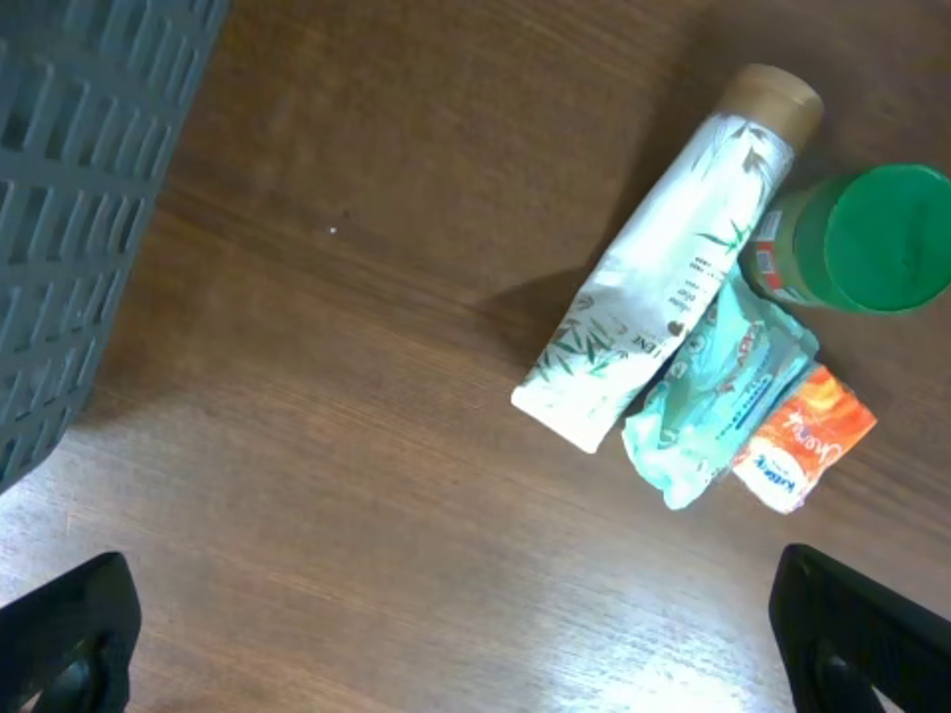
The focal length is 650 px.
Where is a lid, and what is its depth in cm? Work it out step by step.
Pixel: (896, 240)
Edges: (896, 165), (896, 309)
Size in pixels = 309 − 165 = 144 px
True size ≈ 6.3 cm
Depth = focal length × true size / size in pixels = 650 × 6.3 / 144 = 28.4 cm
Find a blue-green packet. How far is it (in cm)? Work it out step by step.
Pixel: (745, 355)
Edges: (642, 477), (779, 308)
Size in pixels = √((779 − 642)² + (477 − 308)²) = 218 px
True size ≈ 12.0 cm
Depth = focal length × true size / size in pixels = 650 × 12.0 / 218 = 35.8 cm
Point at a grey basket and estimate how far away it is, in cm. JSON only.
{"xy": [6, 101], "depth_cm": 17.2}
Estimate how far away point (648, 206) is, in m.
0.34
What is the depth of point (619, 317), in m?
0.33
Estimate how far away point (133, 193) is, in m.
0.30
